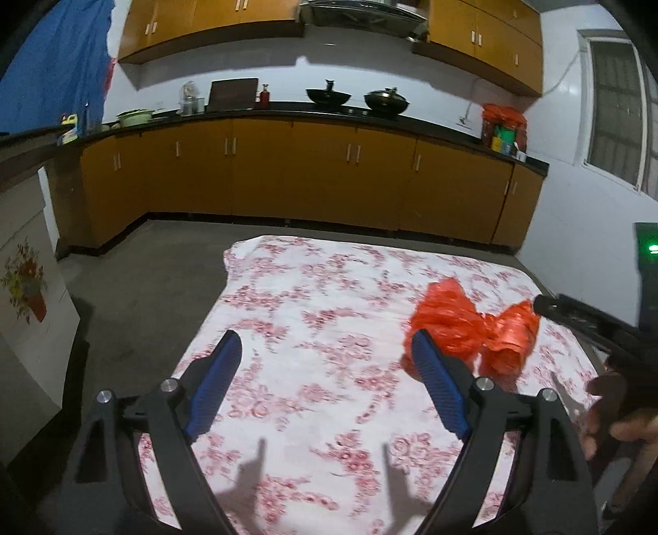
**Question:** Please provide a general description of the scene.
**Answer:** The photo shows a kitchen with brown cabinets and a dark countertop running along white walls. In the foreground, a surface covered with a floral-patterned cloth holds crumpled reddish-orange plastic. Dark gripper jaws with blue pads extend into the view from the bottom, and part of a hand is visible at the right.

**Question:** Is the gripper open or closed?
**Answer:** The gripper is open.

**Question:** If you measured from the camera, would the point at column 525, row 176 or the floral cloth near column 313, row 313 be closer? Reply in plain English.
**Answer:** Comparing the point at column 525, row 176 and the floral cloth near column 313, row 313, the smaller distance from the camera belongs to the floral cloth near column 313, row 313.

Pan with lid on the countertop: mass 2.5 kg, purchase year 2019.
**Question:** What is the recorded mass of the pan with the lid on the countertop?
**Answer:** The recorded mass of the pan with the lid is 2.5 kg.

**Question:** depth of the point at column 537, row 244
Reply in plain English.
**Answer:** From the viewpoint of this photo, the point at column 537, row 244 is 4.9 feet away.

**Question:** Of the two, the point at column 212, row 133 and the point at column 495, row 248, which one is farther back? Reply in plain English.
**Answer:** In terms of distance to the camera, between the point at column 212, row 133 and the point at column 495, row 248 the larger belongs to the point at column 495, row 248.

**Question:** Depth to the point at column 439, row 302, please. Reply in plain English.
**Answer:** Relative to the camera, the point at column 439, row 302 sits at a depth of 0.7 feet.

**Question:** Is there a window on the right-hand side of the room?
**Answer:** Yes, there is a window in the wall on the right.

